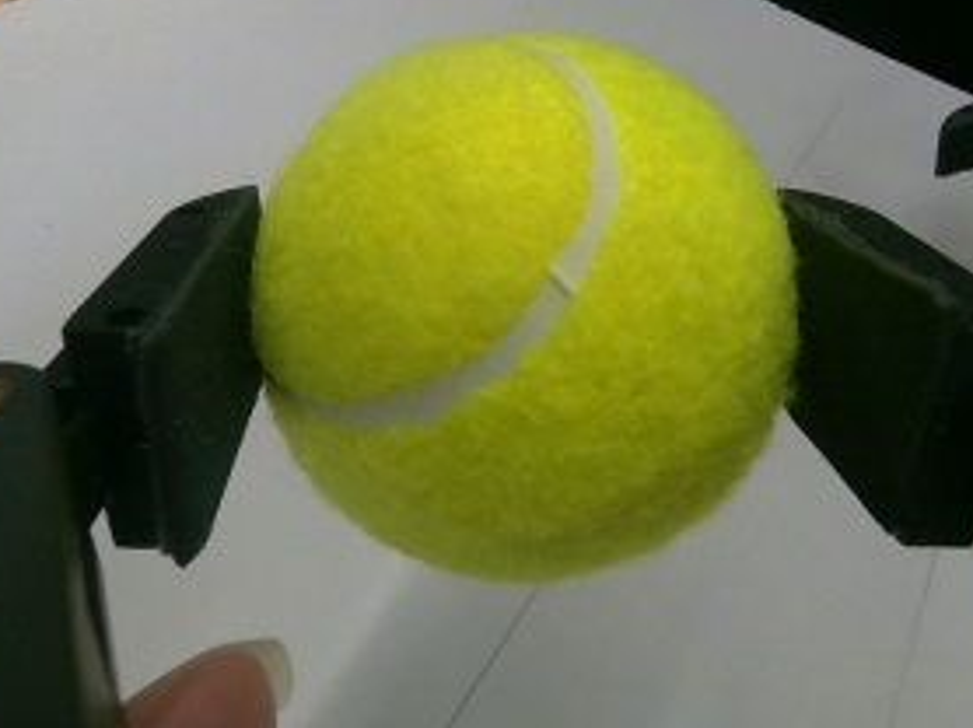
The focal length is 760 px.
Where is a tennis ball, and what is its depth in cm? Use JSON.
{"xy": [526, 299], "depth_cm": 7.9}
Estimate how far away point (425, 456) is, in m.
0.08
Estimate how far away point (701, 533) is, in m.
0.21
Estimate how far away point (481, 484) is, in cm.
8.2
